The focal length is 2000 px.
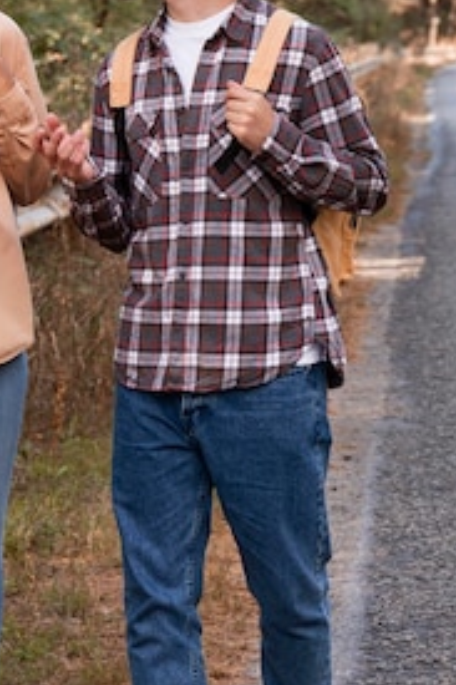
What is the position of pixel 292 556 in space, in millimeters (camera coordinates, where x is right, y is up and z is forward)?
(122, -405, 3811)

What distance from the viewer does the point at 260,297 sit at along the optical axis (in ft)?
12.2

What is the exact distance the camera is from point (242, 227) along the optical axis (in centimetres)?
371

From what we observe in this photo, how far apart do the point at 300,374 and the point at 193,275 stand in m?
0.28

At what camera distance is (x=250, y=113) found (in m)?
3.56

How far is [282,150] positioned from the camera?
360 centimetres

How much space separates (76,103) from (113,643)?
6432 millimetres

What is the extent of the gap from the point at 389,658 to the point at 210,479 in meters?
1.42

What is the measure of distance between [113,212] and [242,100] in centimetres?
38

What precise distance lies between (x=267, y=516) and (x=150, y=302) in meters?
0.46

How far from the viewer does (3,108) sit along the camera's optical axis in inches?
148

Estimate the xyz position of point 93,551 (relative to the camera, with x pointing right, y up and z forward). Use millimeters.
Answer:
(-404, -627, 6015)

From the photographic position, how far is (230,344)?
3691 mm

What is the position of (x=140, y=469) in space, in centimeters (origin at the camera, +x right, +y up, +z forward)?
(-17, -24, 380)

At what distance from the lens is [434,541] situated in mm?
6324

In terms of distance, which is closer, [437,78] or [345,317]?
[345,317]

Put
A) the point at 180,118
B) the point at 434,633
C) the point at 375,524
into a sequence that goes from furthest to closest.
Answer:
the point at 375,524, the point at 434,633, the point at 180,118

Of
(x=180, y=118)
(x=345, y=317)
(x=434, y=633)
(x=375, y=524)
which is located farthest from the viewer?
(x=345, y=317)

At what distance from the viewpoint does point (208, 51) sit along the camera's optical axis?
372 centimetres

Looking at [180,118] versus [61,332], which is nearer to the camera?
[180,118]

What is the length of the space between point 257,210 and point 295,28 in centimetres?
35

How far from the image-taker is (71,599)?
216 inches
